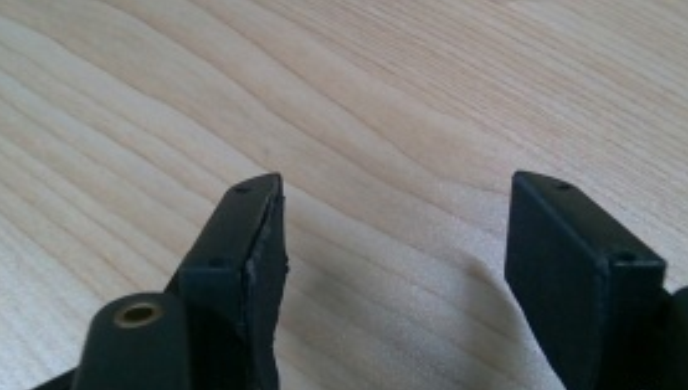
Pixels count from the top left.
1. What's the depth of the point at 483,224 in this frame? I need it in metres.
It's about 0.119 metres away.
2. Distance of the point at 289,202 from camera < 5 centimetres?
No
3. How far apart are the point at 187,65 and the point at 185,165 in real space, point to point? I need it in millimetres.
They're about 32 millimetres apart.
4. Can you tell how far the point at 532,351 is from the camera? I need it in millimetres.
The camera is 106 millimetres from the point at 532,351.
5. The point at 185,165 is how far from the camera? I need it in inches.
5.0 inches, roughly.
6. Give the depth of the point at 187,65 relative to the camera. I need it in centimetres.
14.4 centimetres or so.
